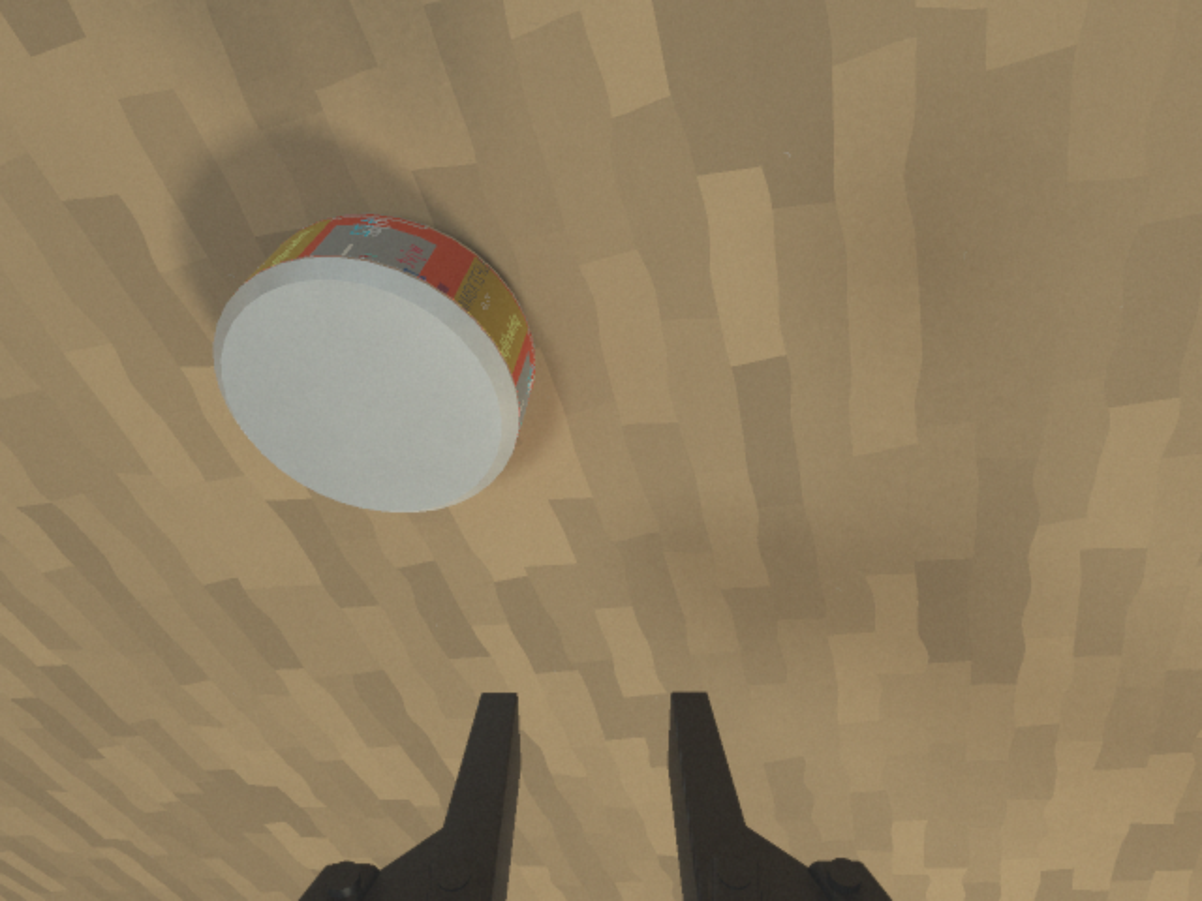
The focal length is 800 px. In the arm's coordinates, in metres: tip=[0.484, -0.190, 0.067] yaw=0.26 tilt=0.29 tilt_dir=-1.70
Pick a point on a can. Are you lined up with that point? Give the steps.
Can: at (378, 363)
Going straight down, the gripper lands at: (638, 377)
Gap right in the picture ≈ -0.066 m
Gap up in the picture ≈ 0.023 m
Picture right, in the arm's axes = (cos(yaw), sin(yaw)) = (cos(0.26), sin(0.26)) = (0.966, 0.257)
Picture up, in the arm's axes = (-sin(yaw), cos(yaw)) = (-0.257, 0.966)
Move = gap right · picture right + gap up · picture up = -0.066 · (0.966, 0.257) + 0.023 · (-0.257, 0.966) = (-0.070, 0.005) m
New position = tip + move = (0.484, -0.190) + (-0.070, 0.005) = (0.414, -0.185) m
Length of the move = √((-0.070)² + 0.005²) = 0.070 m
Lined up (within 0.02 m)? 0.070 ≥ 0.02, so no
